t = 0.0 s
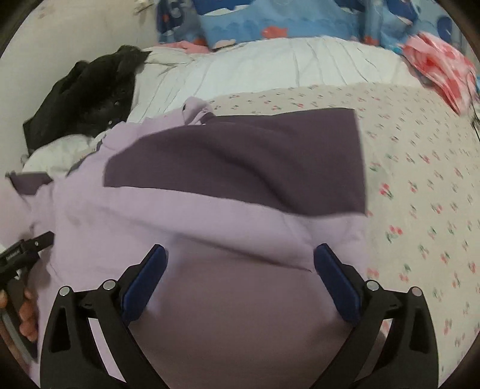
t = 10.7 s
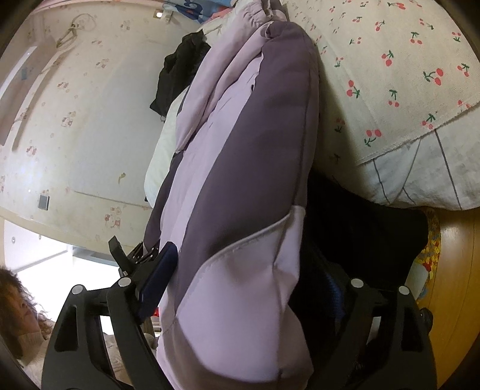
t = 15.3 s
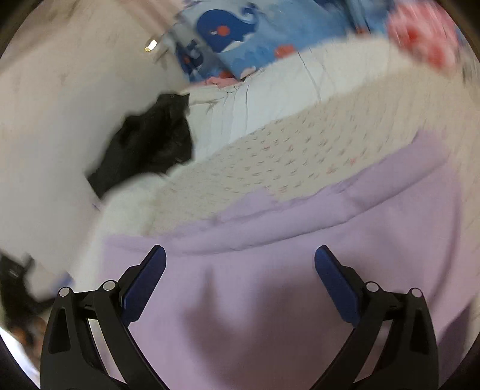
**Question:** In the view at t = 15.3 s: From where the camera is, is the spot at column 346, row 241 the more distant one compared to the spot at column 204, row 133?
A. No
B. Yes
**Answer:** A.

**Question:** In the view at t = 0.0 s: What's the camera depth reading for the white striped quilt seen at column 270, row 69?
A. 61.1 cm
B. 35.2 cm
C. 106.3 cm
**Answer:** B.

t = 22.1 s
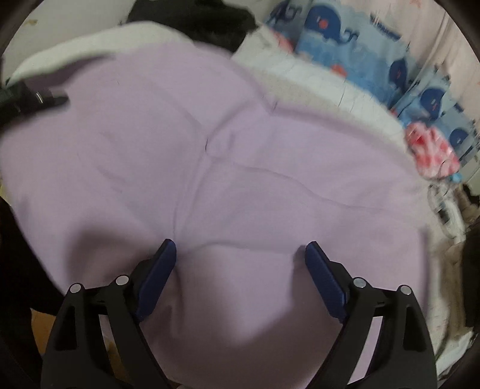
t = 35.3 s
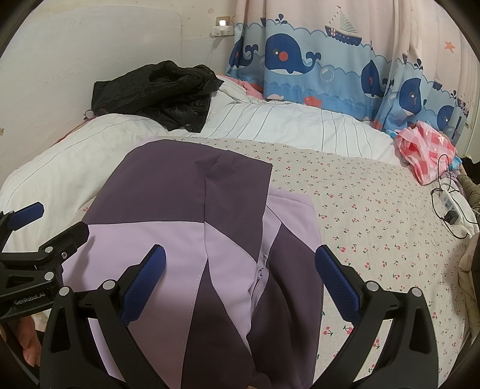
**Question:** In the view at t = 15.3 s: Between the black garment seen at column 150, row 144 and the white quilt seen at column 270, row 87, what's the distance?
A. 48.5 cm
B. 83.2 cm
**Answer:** A.

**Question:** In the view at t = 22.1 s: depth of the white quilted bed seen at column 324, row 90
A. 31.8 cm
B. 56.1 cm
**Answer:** B.

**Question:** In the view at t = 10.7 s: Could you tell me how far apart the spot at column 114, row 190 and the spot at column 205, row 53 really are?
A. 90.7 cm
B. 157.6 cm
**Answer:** A.

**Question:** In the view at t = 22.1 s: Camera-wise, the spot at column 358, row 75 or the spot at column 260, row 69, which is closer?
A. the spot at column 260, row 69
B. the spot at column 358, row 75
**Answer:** A.

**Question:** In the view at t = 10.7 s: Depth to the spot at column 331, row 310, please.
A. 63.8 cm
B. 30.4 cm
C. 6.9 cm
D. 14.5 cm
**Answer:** C.

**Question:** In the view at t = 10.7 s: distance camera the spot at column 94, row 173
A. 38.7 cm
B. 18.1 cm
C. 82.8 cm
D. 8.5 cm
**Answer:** C.

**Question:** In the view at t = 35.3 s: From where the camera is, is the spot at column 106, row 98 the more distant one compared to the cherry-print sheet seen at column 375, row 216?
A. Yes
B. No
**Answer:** A.

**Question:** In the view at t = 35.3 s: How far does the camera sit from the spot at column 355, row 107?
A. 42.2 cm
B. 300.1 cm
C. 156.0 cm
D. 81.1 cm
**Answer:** D.

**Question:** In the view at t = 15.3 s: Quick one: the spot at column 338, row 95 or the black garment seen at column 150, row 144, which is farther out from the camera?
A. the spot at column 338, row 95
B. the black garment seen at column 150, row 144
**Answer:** B.

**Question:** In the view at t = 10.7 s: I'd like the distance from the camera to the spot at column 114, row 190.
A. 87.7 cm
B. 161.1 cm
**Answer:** A.

